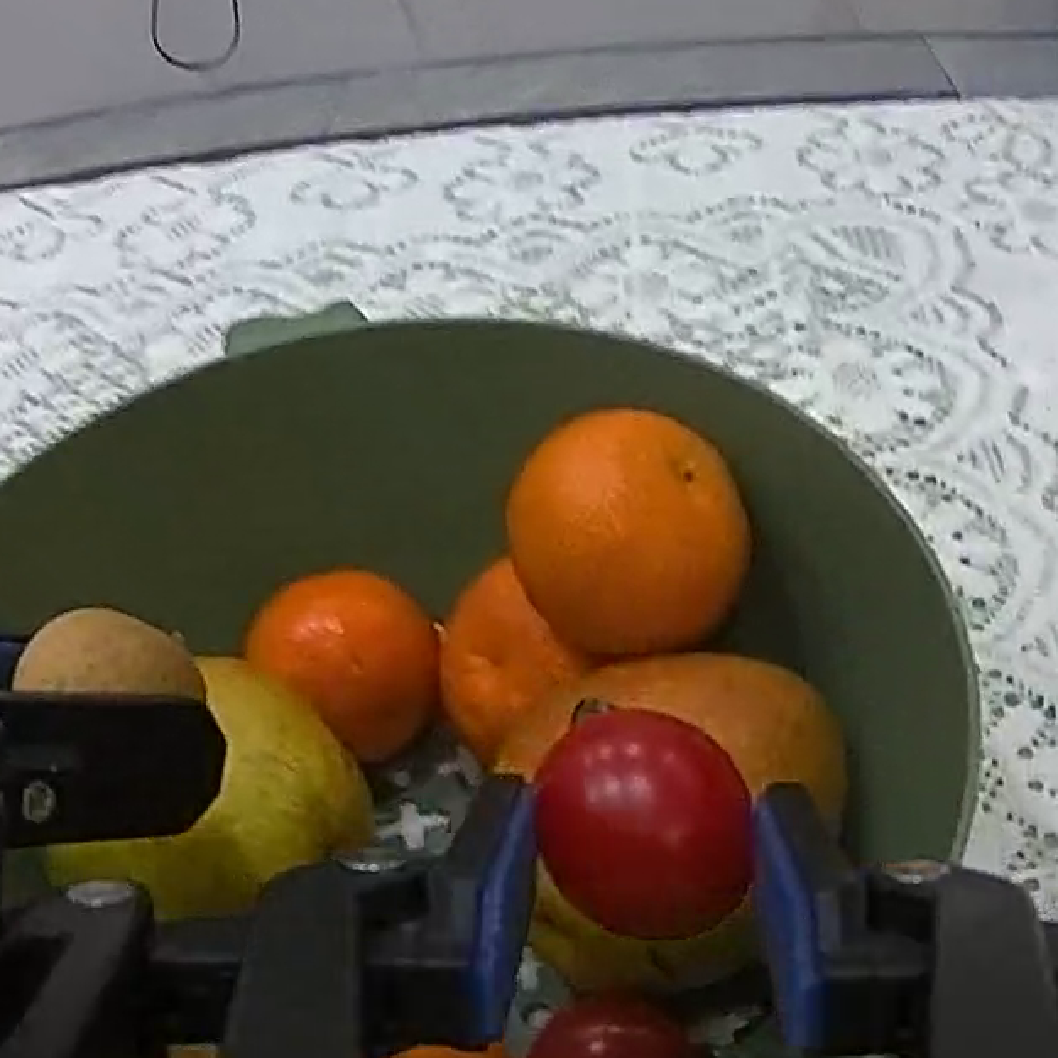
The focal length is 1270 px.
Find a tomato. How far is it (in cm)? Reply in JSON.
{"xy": [644, 810], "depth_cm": 13.9}
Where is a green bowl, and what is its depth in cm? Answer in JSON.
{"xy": [325, 445], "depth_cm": 27.2}
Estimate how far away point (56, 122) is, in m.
1.661
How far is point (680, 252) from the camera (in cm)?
44.5
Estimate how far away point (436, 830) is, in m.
0.268
